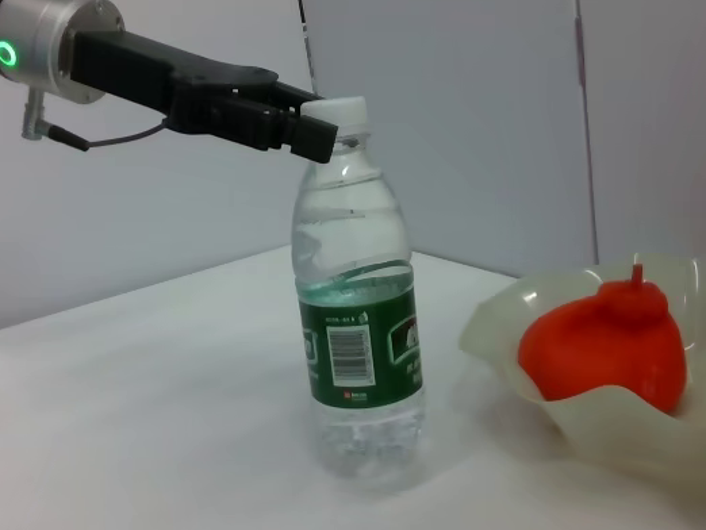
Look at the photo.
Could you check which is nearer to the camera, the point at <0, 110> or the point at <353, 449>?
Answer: the point at <353, 449>
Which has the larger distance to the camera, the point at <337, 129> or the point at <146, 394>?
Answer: the point at <146, 394>
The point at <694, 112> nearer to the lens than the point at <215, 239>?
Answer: yes
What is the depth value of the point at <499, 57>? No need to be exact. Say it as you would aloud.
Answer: sixty-six centimetres
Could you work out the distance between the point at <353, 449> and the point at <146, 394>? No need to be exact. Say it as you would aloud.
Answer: twenty-one centimetres
